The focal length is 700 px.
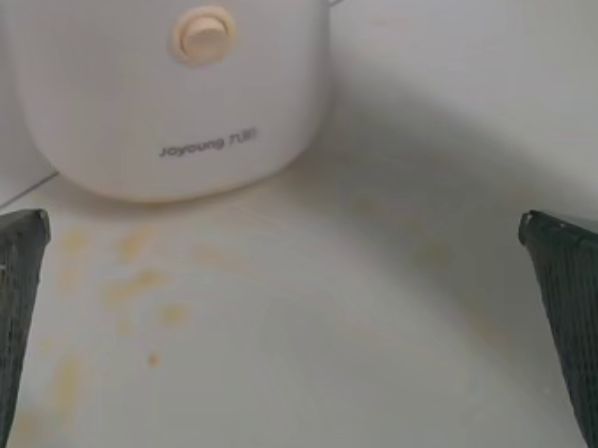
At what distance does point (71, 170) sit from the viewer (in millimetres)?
263

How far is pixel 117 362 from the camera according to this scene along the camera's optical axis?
227 mm

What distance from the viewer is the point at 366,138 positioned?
0.299 m

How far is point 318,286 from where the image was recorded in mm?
248

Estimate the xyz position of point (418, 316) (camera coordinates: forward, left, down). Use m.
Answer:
(0.236, -0.039, 0.030)

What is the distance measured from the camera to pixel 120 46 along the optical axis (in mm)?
219

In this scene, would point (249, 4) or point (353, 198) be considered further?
point (353, 198)

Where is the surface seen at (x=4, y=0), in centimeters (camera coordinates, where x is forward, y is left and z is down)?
(22.6, 10.2, -7.7)

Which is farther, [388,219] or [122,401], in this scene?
[388,219]

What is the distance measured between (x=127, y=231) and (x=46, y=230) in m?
0.171

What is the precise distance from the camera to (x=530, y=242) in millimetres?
102

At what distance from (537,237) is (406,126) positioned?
21.1 centimetres

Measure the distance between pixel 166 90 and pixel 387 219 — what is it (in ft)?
0.317

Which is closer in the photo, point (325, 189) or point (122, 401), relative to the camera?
point (122, 401)

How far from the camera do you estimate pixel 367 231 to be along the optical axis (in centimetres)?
26.5

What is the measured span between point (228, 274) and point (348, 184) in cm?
6.4

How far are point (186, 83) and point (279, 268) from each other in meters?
0.074

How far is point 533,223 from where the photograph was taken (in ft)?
0.330

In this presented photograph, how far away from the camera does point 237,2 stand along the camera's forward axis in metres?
0.219

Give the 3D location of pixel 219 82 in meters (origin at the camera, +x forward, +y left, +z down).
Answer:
(0.236, 0.027, -0.049)

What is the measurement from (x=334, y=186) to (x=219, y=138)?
5.3 centimetres
